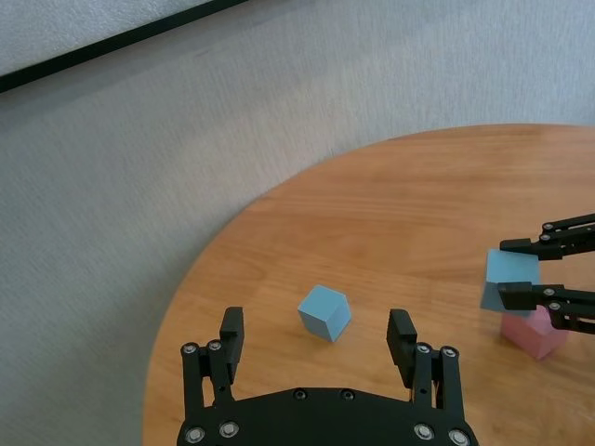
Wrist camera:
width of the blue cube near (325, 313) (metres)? 0.042 m
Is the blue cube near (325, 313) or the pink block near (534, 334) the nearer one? the pink block
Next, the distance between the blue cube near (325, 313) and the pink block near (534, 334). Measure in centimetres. 14.4 cm
